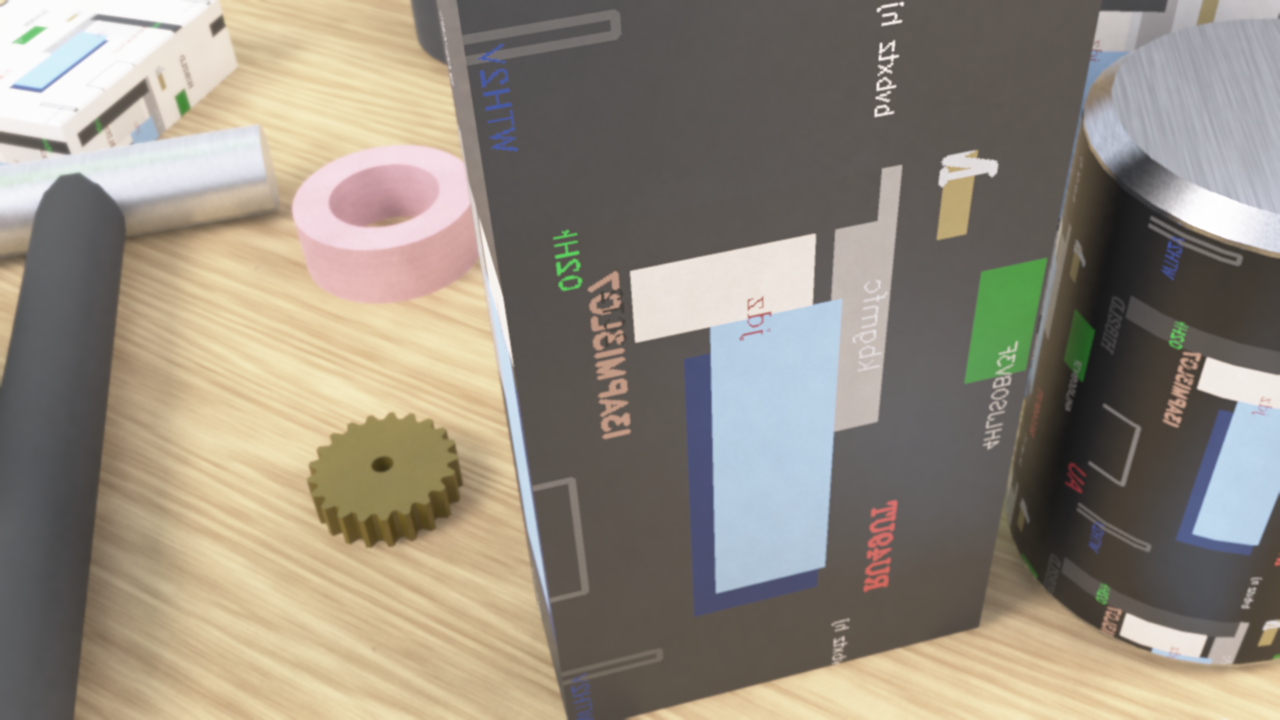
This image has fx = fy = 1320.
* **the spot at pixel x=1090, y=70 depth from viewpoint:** 26.9 centimeters
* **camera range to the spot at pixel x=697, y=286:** 19.8 centimeters
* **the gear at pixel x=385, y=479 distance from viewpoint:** 30.8 centimeters
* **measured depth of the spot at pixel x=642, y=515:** 22.8 centimeters
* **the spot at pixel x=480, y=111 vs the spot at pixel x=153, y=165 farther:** The spot at pixel x=153, y=165
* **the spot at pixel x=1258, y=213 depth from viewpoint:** 20.2 centimeters
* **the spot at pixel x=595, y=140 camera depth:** 17.7 centimeters
